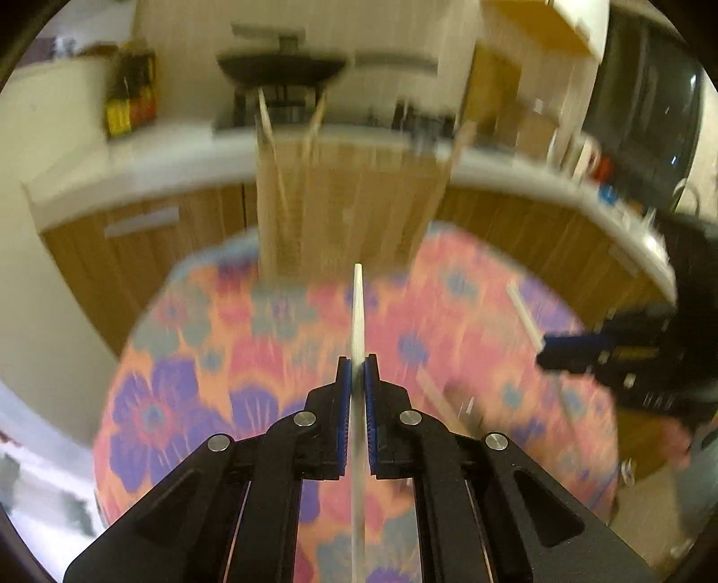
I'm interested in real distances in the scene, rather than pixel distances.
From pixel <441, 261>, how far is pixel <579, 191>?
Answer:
~0.838m
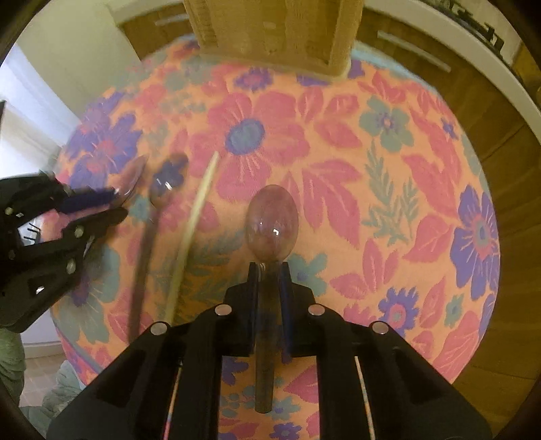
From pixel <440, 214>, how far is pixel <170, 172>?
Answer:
~0.235m
